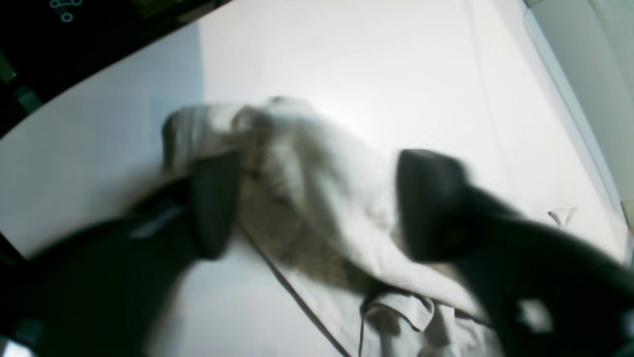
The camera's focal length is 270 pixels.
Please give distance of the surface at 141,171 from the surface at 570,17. Estimated: 29.6 in.
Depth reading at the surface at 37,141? Its depth is about 6.7 in.
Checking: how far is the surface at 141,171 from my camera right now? The camera is 7.7 in from the surface at 141,171.
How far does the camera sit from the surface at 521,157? I'd say 17.6 in.
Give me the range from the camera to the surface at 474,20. Somewhere near 17.3 in.
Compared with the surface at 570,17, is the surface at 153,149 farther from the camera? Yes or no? No
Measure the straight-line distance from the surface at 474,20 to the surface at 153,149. Looks like 20.0 in.
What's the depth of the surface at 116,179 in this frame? 7.3 in, roughly.
